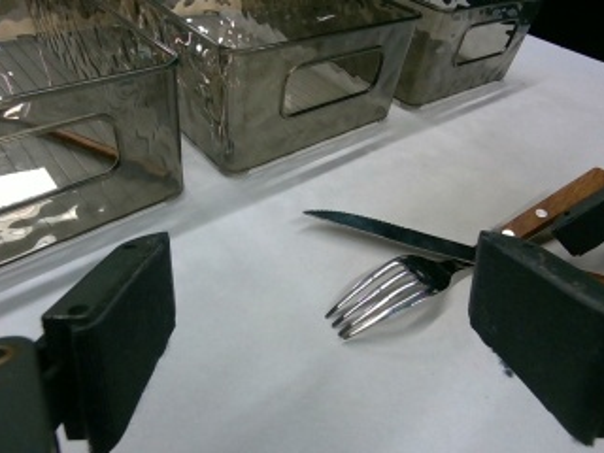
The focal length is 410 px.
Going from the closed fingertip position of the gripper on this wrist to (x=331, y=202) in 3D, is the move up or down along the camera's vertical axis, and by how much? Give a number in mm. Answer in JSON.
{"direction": "up", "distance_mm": 21}

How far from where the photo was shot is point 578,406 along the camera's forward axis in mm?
70

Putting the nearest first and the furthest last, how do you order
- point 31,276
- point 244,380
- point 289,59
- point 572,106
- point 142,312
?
point 142,312 → point 244,380 → point 31,276 → point 289,59 → point 572,106

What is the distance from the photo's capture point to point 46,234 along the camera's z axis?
0.594ft

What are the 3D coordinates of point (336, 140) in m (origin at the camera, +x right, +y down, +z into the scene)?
(0.024, -0.061, 0.290)

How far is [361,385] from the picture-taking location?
0.162 metres

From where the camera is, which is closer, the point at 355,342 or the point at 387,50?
the point at 355,342

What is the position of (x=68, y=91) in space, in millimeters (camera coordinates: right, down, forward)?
(-88, -51, 151)

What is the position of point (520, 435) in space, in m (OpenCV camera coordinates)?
(0.083, 0.079, 0.157)

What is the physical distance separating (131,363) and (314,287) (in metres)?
0.126

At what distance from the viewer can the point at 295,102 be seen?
311 mm

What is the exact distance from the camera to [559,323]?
73 mm

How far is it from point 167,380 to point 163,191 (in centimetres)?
10.2

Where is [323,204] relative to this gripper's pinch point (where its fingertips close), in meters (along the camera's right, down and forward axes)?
(0.006, -0.020, 0.125)

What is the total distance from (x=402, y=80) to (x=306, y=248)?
189 mm

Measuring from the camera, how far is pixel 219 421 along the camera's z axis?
14.5 cm

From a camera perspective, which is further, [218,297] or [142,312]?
[218,297]

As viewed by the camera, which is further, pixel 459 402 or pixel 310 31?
pixel 310 31

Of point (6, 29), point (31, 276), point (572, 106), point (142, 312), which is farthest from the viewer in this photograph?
point (572, 106)

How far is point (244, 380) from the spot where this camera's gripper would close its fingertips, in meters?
0.073

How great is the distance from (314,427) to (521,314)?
0.095 metres

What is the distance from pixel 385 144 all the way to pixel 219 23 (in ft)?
0.808

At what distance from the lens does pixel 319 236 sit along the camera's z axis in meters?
0.220

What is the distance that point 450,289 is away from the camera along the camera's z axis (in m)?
0.205

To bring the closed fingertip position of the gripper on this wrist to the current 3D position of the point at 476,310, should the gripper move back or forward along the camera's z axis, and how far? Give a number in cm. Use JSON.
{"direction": "back", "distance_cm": 1.8}

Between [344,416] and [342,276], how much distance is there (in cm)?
6.8

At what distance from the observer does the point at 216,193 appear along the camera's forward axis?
0.234 metres
